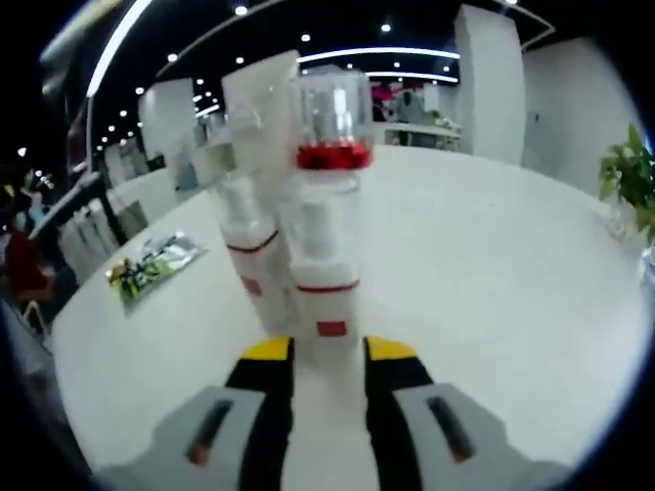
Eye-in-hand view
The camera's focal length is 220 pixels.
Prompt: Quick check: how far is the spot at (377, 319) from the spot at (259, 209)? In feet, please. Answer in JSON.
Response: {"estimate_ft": 0.4}

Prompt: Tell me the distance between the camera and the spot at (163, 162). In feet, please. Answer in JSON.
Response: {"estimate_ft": 9.7}

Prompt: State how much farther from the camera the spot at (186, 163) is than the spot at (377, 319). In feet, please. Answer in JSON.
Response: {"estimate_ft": 10.4}

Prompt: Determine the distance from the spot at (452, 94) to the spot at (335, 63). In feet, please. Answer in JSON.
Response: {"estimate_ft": 10.5}

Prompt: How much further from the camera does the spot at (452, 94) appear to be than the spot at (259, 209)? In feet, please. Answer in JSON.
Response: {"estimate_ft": 12.5}

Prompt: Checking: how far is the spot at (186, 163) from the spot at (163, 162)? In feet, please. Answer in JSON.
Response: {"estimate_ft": 1.7}

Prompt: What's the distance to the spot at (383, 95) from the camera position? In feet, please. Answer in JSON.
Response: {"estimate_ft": 11.8}

